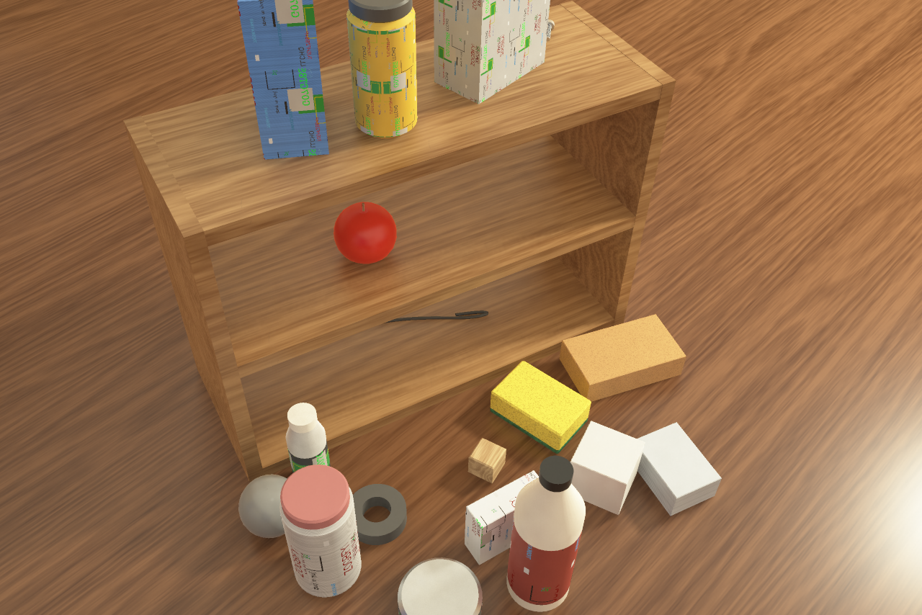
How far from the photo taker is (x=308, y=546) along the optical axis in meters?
0.854

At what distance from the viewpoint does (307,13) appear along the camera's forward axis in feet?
2.425

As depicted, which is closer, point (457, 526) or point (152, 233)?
point (457, 526)

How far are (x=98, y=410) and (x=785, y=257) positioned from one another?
95.5cm

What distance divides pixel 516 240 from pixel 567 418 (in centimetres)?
21.6

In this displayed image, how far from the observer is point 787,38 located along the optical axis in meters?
1.742

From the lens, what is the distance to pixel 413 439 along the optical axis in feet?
3.521

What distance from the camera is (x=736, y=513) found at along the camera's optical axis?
1012 millimetres

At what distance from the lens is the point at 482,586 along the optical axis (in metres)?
0.945

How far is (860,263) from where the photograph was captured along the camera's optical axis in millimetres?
1301

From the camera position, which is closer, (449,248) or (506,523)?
(506,523)

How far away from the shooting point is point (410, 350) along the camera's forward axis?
1148mm

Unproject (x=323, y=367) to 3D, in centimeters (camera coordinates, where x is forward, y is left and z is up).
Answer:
(112.5, 17.2, -7.5)

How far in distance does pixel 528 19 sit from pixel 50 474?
72.9cm

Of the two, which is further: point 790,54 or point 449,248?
point 790,54

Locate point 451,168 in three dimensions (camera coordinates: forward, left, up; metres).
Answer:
(1.121, 0.011, 0.172)

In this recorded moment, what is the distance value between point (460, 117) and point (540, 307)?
0.382 meters

